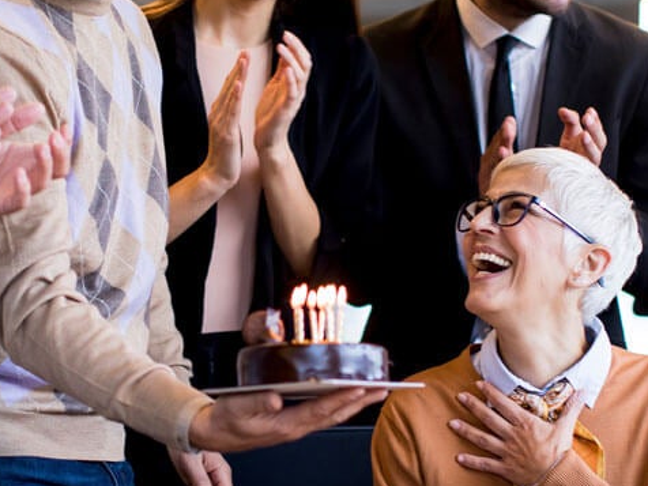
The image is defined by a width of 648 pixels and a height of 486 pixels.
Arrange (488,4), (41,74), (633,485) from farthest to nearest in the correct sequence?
(488,4) > (633,485) > (41,74)

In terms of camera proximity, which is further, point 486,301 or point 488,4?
point 488,4

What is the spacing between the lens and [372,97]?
2.83m

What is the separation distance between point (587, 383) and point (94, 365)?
82 cm

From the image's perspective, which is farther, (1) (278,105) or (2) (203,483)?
(1) (278,105)

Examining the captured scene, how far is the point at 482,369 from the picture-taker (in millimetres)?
2297

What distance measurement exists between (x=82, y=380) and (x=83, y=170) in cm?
33

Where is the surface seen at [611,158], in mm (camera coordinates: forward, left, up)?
(2977, -544, 161)

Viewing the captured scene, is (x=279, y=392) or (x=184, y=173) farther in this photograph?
(x=184, y=173)

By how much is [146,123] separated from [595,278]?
0.71m

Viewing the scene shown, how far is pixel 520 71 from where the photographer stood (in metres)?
3.01

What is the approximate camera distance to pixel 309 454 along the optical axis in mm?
2387

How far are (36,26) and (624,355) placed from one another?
3.26 ft

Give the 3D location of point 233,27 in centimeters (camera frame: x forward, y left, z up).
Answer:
(272, 16, 38)

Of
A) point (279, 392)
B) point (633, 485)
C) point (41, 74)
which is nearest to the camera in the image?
point (279, 392)

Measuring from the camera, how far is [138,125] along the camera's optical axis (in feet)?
7.08

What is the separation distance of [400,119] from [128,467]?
1107 millimetres

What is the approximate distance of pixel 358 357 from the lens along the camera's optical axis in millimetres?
1694

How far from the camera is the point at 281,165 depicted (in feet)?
8.38

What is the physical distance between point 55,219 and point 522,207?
79 centimetres

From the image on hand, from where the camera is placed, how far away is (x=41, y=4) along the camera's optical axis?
203 cm

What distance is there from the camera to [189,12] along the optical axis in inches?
108

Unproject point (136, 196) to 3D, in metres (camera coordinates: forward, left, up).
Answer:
(2.09, 0.25, 0.06)
